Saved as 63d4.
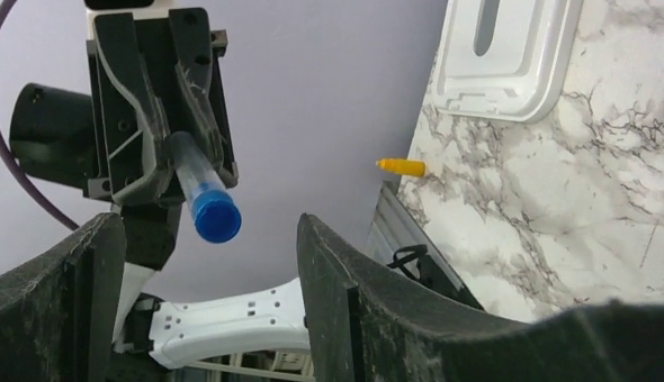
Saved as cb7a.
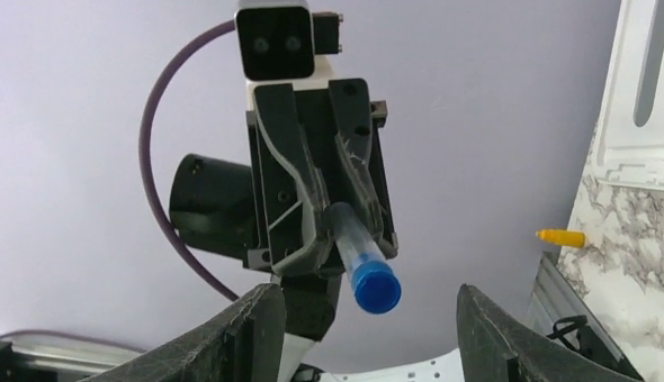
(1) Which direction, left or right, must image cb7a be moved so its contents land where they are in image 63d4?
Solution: Left.
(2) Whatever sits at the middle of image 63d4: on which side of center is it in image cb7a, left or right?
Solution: Right.
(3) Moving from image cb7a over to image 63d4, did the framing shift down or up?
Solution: Down.
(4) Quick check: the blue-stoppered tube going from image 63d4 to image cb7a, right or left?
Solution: Right.
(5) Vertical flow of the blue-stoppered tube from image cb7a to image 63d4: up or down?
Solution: Up.
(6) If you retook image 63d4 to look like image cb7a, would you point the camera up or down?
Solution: Up.
